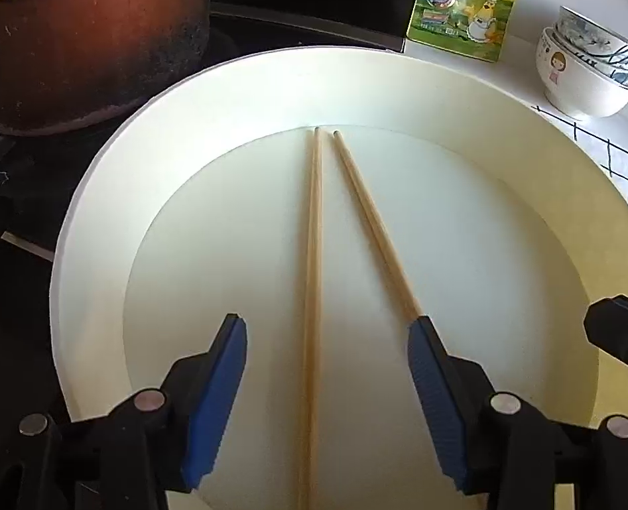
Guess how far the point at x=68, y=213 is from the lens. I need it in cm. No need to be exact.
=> 13 centimetres.
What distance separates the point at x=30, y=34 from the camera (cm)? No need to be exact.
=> Its depth is about 13 centimetres.
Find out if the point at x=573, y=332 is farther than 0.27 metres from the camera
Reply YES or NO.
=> NO.
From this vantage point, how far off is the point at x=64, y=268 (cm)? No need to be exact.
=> 12 centimetres.
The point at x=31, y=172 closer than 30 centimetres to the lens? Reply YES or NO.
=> YES.
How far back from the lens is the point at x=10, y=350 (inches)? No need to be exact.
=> The depth is 7 inches.
